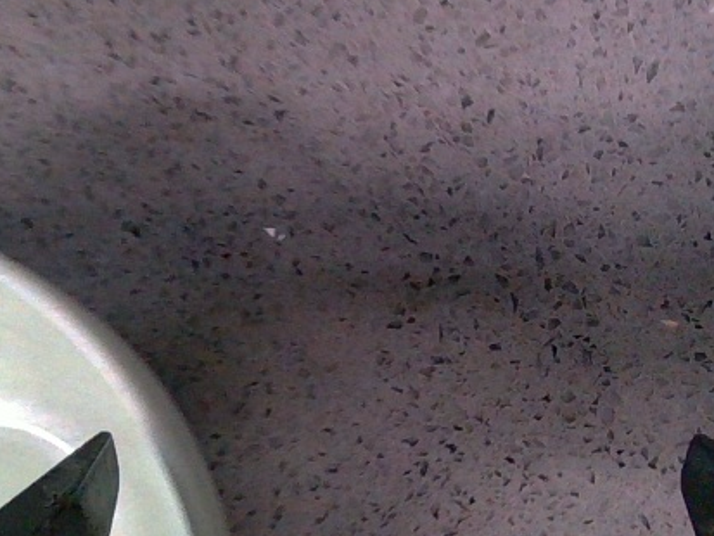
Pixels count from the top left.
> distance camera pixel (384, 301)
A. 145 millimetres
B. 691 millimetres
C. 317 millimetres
A.
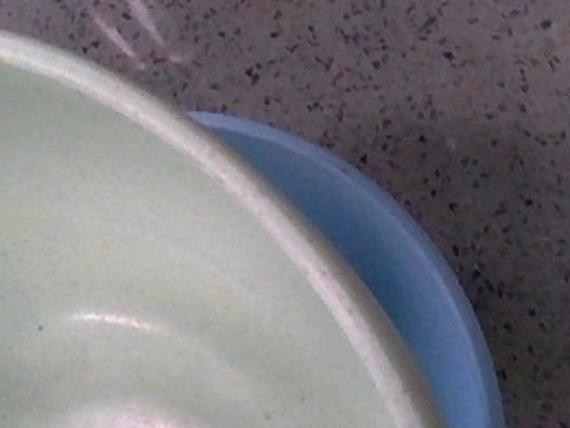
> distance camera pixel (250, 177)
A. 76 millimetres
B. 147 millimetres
A.
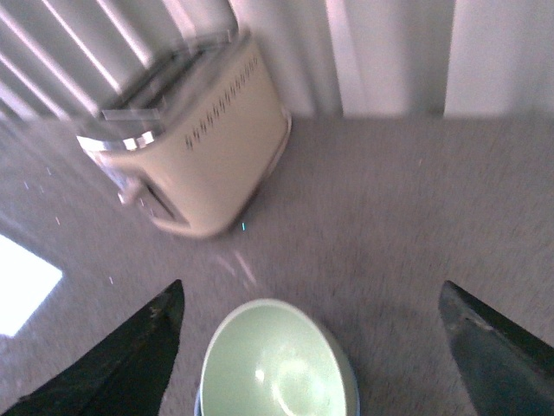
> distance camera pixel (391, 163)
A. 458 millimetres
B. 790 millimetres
A.
